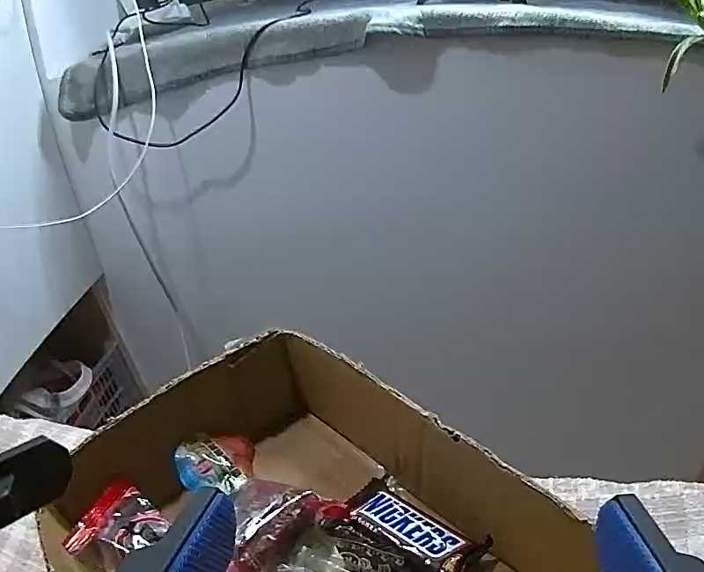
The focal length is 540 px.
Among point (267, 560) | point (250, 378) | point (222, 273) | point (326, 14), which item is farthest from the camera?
point (222, 273)

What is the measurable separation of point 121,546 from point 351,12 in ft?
1.656

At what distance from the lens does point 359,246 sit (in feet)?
2.147

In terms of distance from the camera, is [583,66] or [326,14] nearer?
[583,66]

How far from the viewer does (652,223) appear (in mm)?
534

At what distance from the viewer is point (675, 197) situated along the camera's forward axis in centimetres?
51.0

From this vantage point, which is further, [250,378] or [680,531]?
[250,378]

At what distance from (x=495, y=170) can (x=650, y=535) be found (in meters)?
0.513

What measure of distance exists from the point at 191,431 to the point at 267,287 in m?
0.453

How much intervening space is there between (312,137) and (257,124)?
0.223 ft

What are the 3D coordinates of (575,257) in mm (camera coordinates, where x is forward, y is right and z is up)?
(584, 253, 37)

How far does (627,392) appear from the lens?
666mm

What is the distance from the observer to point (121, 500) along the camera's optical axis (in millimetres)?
242

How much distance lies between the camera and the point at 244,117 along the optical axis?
1.965 ft

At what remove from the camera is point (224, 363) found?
0.280 meters

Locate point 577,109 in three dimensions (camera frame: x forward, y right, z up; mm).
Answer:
(496, 222, 185)

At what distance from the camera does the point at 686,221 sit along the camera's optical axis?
0.520m

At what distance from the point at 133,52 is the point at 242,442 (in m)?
0.513

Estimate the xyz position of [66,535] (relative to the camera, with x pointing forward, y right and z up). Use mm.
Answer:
(220, -145, -116)

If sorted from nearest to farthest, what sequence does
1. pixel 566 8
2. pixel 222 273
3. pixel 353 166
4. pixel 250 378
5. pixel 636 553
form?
pixel 636 553 → pixel 250 378 → pixel 566 8 → pixel 353 166 → pixel 222 273

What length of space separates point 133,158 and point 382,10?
1.212 feet

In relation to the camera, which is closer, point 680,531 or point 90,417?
point 680,531

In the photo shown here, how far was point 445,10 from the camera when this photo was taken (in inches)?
19.00
